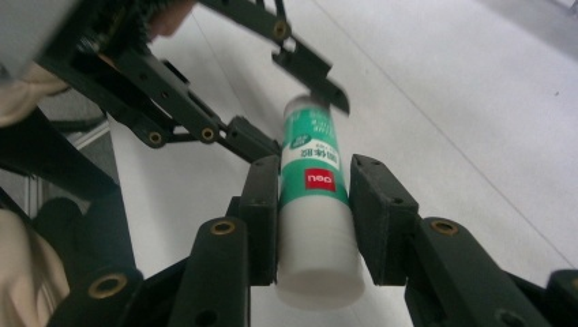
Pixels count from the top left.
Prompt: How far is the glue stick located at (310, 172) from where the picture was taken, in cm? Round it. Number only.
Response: 9

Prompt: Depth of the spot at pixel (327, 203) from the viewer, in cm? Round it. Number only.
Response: 9

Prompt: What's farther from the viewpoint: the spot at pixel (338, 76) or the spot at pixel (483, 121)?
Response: spot at pixel (338, 76)

